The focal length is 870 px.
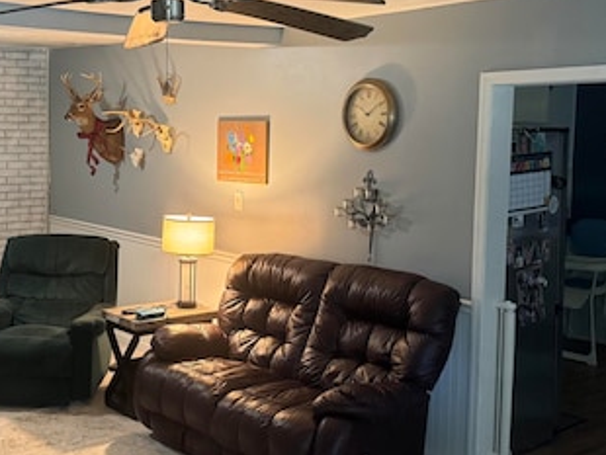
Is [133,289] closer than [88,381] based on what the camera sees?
No

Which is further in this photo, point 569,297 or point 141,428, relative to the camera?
point 569,297

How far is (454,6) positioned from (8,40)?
10.5 ft

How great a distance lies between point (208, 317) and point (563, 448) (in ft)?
6.79

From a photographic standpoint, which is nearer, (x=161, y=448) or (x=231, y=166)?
(x=161, y=448)

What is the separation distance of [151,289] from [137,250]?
13.2 inches

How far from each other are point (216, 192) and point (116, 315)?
3.68 feet

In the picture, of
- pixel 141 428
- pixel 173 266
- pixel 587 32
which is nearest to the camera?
pixel 587 32

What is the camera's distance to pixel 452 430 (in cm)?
451

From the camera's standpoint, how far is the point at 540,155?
475 centimetres

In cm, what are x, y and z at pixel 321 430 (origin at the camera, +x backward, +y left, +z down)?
(-376, -7, 86)

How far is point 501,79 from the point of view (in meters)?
4.16

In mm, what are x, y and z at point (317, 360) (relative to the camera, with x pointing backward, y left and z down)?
(-4420, -66, 664)

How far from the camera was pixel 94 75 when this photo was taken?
21.5 feet

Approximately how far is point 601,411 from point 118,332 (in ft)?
10.6

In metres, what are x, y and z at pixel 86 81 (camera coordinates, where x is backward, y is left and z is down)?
(-6.70, 1.70, -1.15)

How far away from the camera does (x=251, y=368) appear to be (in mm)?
4595

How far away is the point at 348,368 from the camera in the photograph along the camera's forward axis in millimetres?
4339

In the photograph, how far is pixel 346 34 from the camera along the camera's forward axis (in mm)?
2648

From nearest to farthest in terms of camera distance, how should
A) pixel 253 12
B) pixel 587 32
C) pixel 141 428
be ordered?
pixel 253 12, pixel 587 32, pixel 141 428

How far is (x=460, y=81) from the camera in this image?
4347 millimetres

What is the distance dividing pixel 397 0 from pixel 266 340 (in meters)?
1.87

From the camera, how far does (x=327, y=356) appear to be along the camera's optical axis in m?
4.43
